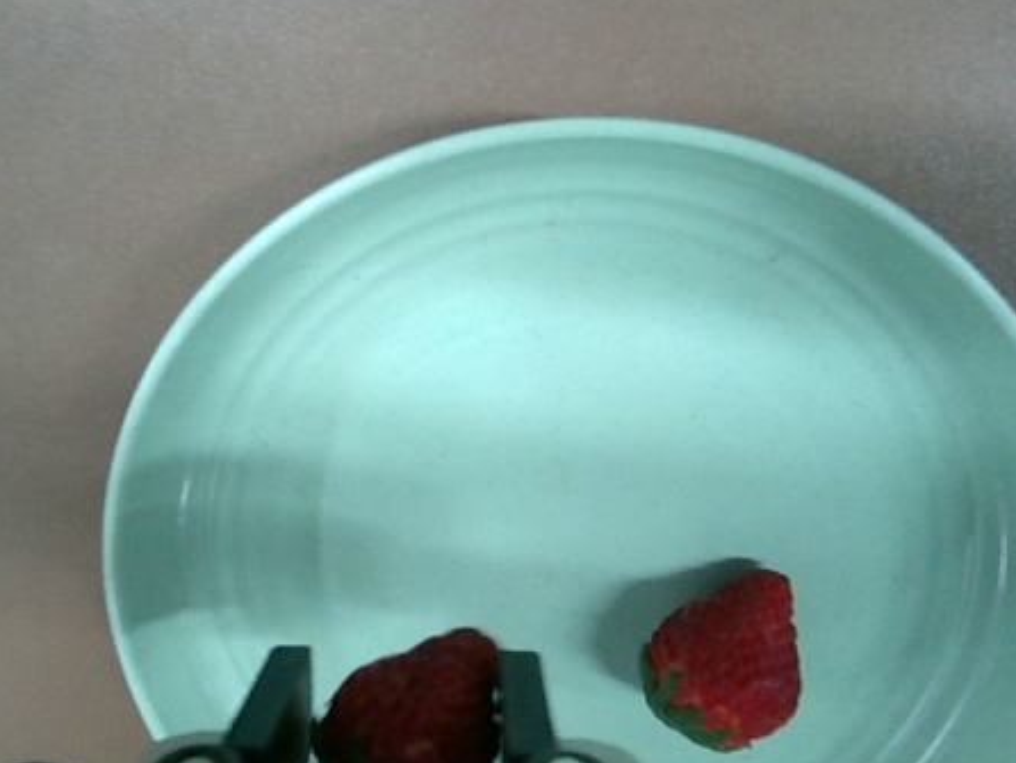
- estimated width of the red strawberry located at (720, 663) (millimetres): 32
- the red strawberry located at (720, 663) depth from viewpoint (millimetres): 177
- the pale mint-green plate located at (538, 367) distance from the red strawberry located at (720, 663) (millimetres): 70
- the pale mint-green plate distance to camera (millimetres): 186
